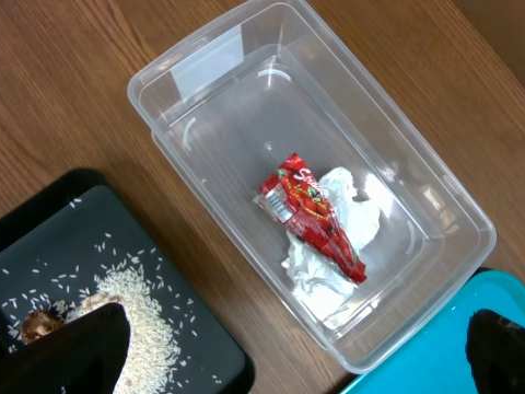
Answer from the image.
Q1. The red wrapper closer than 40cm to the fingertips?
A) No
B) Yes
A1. B

